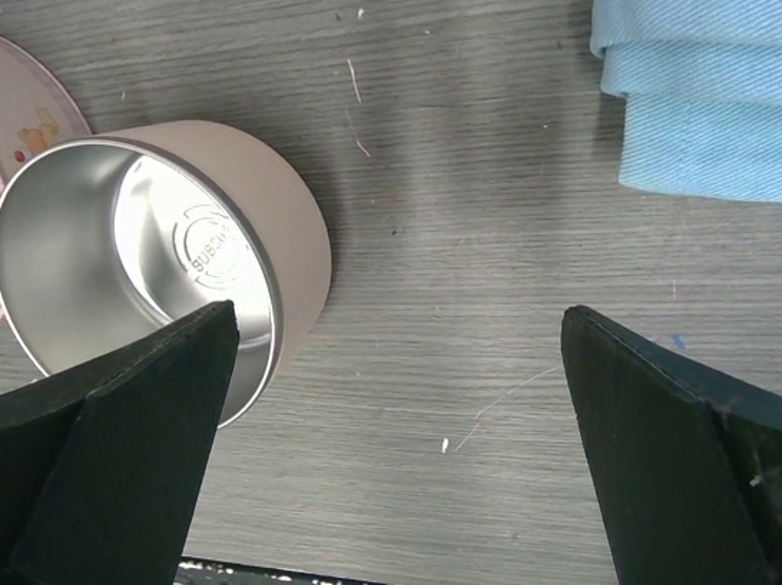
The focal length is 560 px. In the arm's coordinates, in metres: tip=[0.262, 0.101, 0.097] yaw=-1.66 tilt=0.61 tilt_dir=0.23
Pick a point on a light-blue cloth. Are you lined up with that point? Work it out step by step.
Light-blue cloth: pixel (732, 37)
Where the gripper would land if lowered straight down: (447, 230)
Offset right in the picture ≈ 0.083 m
Offset up in the picture ≈ 0.071 m
Picture right, in the arm's axes = (cos(yaw), sin(yaw)) = (cos(-1.66), sin(-1.66)) = (-0.089, -0.996)
Picture up, in the arm's axes = (-sin(yaw), cos(yaw)) = (0.996, -0.089)
Move = offset right × picture right + offset up × picture up = 0.083 × (-0.089, -0.996) + 0.071 × (0.996, -0.089) = (0.063, -0.089) m
New position = tip + move = (0.262, 0.101) + (0.063, -0.089) = (0.325, 0.012) m
Length of the move = √(0.063² + (-0.089)²) = 0.109 m
Lined up (within 0.02 m)? 0.109 ≥ 0.02, so no
